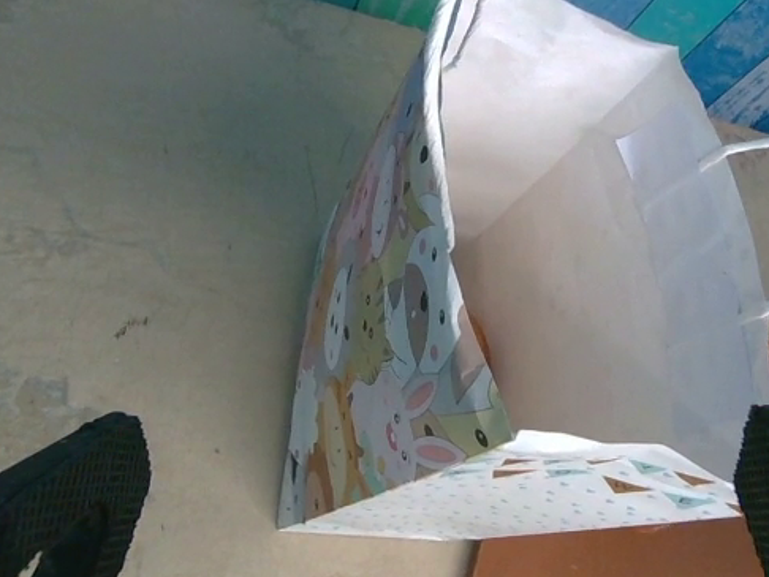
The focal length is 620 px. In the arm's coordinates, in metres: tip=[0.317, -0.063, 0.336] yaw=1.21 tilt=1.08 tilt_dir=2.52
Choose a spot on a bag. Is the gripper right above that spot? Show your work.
Bag: at (538, 220)
Spot straight below the gripper: (200, 561)
Gap right in the image ≈ 0.155 m
Gap up in the image ≈ 0.189 m
Image right, in the arm's axes = (cos(yaw), sin(yaw)) = (cos(1.21), sin(1.21)) = (0.353, 0.936)
Image up, in the arm's axes = (-sin(yaw), cos(yaw)) = (-0.936, 0.353)
Move = gap right × image right + gap up × image up = 0.155 × (0.353, 0.936) + 0.189 × (-0.936, 0.353) = (-0.122, 0.212) m
Target = tip + move = (0.317, -0.063) + (-0.122, 0.212) = (0.195, 0.149) m
Length of the move = √((-0.122)² + 0.212²) = 0.245 m
Lined up (within 0.02 m)? 0.245 ≥ 0.02, so no
